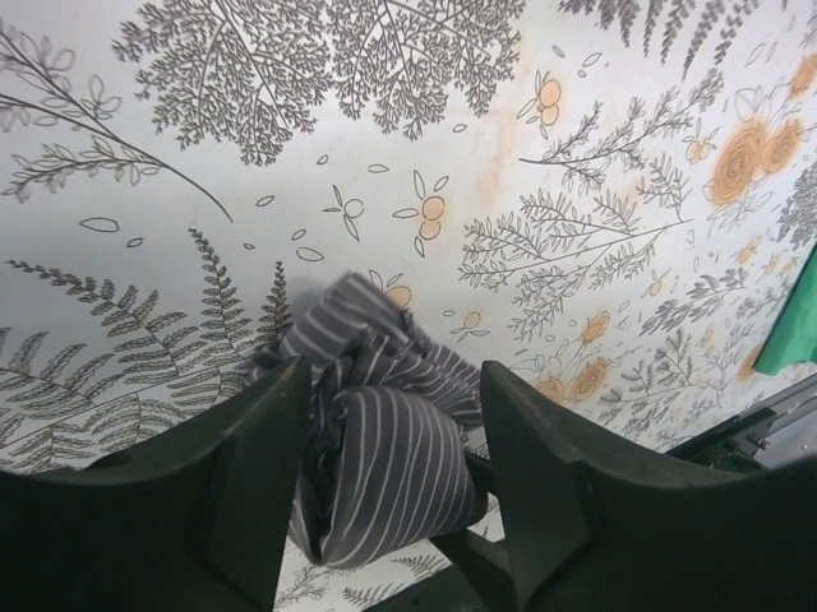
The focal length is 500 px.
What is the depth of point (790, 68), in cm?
25.2
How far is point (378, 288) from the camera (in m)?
0.184
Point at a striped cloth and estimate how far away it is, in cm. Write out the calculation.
Position in the image: (384, 481)
Endpoints: (344, 276), (404, 544)
Size in pixels = sqrt((404 - 344)^2 + (544 - 276)^2) = 275 px
True size: about 9.6 cm
Distance = focal length * true size / size in pixels = 500 * 9.6 / 275 = 17.5 cm
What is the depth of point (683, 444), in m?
0.420
